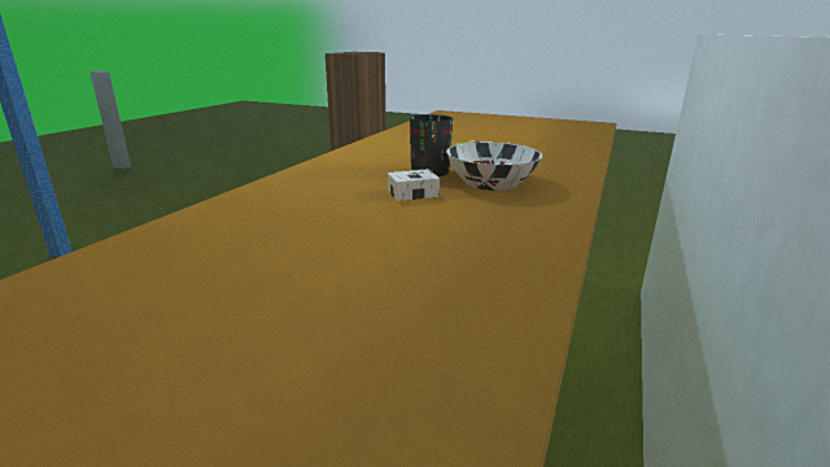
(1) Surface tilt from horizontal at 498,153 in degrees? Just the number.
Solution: 60
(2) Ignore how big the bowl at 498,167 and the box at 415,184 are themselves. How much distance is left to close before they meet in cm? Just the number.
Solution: 4.7
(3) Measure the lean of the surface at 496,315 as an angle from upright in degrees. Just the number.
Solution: 90
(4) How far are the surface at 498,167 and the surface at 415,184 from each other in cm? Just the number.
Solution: 15.4
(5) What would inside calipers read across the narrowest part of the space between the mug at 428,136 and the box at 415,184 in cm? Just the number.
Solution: 7.0
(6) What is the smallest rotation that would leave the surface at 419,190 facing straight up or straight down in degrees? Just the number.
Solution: 90
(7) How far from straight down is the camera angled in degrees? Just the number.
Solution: 67
